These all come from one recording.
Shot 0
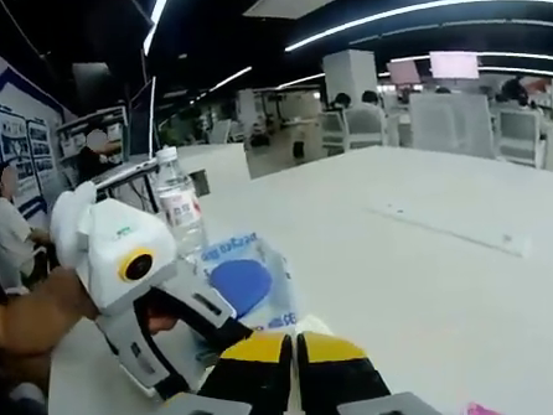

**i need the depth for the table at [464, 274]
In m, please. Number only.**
0.246

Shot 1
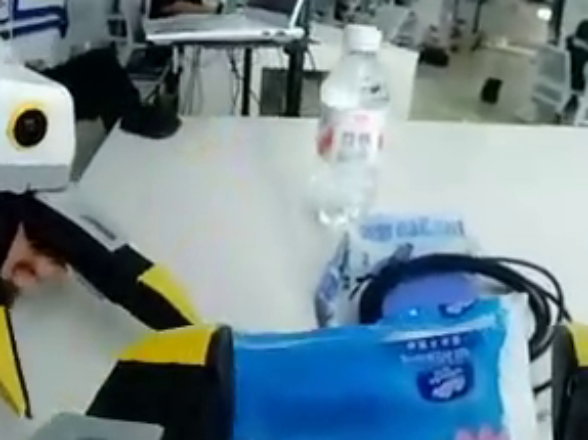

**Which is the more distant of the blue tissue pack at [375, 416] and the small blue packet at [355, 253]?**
small blue packet

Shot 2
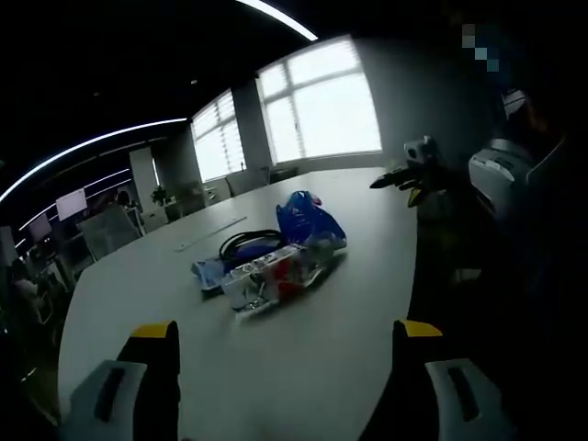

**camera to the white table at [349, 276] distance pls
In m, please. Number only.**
0.278

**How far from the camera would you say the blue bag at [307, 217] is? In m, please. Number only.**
0.346

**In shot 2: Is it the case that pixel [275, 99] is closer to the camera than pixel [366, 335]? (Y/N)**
N

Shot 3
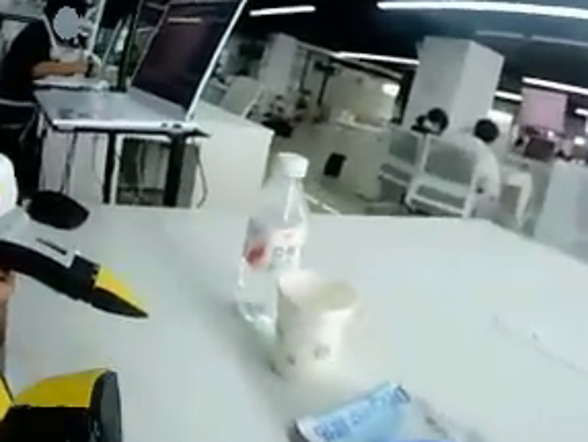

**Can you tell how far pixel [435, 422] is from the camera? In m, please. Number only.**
0.304

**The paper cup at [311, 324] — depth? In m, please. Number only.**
0.339

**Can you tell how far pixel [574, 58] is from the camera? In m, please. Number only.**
4.377

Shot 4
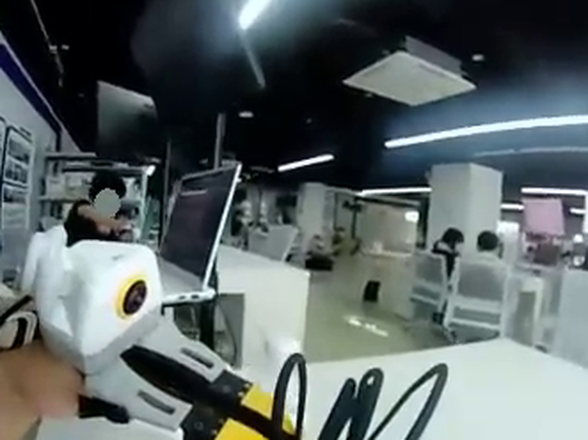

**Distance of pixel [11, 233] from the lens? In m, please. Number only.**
3.009

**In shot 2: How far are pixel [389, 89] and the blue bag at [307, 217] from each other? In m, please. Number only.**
2.383

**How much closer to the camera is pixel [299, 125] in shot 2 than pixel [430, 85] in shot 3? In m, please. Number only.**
2.385

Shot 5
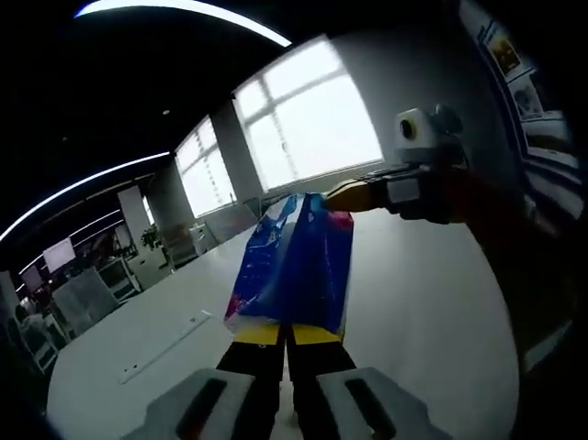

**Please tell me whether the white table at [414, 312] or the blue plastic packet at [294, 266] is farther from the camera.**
white table

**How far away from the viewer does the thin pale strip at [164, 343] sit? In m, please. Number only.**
0.321

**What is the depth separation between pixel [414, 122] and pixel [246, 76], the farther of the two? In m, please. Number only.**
2.068

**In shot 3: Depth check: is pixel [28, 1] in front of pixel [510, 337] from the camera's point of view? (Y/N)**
N

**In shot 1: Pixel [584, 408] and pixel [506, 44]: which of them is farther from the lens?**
pixel [506, 44]

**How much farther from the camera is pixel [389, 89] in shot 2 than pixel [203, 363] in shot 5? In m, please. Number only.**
1.362

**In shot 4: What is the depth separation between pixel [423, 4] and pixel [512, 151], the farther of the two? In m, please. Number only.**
2.335

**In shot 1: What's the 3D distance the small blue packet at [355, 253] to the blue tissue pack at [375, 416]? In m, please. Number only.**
0.209

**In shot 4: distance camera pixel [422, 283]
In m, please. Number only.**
3.601

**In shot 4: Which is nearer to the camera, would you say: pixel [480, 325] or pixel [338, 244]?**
pixel [480, 325]

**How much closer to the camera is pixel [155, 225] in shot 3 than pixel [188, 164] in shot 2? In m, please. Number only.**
3.891

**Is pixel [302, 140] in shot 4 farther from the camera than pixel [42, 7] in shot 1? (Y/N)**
Y

